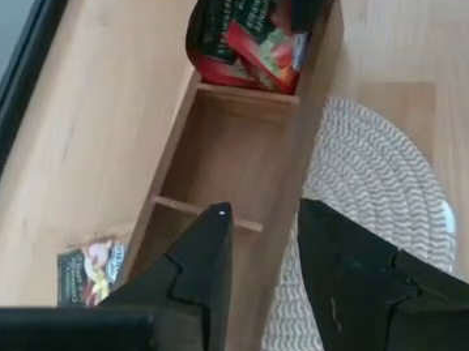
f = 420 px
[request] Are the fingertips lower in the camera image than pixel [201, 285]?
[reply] no
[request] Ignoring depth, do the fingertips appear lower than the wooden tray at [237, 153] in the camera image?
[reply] yes
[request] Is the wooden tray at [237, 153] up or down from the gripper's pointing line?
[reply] down
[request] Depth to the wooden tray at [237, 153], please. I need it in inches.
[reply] 12
